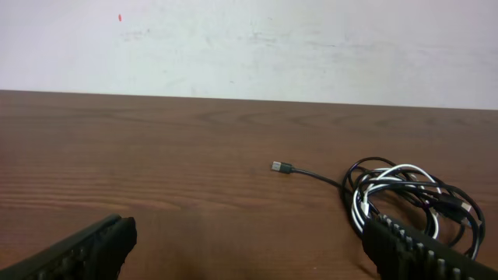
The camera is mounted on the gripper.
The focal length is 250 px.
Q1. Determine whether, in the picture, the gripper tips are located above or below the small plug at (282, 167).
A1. below

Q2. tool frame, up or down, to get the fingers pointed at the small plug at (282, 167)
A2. down

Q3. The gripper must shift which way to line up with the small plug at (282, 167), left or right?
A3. right

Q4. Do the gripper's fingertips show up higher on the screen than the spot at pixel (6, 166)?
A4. no

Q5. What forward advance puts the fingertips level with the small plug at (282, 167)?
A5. approximately 10.2 inches

